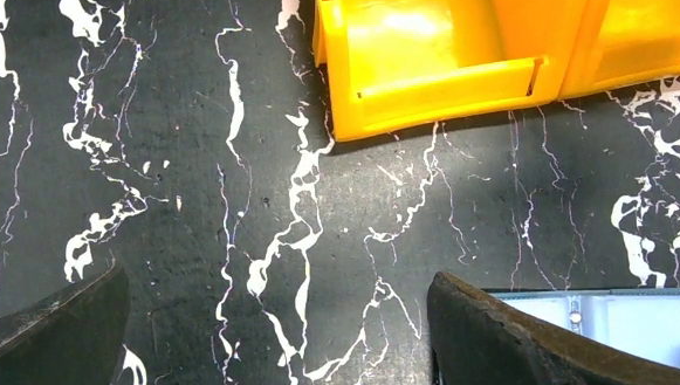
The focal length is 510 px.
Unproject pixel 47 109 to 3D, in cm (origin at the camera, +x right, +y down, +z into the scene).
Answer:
(-17.6, -5.0, 28.8)

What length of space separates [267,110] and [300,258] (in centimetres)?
8.9

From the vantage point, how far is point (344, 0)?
0.309 metres

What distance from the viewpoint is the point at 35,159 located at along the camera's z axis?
0.284 metres

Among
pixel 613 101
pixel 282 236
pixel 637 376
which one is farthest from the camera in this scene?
pixel 613 101

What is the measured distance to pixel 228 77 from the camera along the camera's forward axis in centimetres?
30.1

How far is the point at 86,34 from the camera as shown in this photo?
0.296 meters

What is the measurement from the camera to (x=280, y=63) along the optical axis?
30.5 cm

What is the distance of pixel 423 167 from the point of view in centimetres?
30.4

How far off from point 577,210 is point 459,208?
0.226 ft

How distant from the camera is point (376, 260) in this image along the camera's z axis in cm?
29.5

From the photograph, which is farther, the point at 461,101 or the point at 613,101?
the point at 613,101

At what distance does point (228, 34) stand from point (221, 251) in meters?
0.130

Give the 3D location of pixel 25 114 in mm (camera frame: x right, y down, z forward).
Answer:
(-189, -48, 287)

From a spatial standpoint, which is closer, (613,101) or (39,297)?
(39,297)

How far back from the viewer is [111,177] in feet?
0.941

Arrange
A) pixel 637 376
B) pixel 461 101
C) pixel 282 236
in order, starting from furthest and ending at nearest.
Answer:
1. pixel 282 236
2. pixel 461 101
3. pixel 637 376

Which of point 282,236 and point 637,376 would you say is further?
point 282,236

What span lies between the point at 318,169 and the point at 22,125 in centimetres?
18.0

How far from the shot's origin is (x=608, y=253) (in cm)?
30.8

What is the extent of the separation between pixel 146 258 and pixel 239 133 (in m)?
0.091

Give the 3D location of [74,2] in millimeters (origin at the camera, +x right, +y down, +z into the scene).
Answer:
(-162, -116, 298)

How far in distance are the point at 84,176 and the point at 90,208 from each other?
20 millimetres
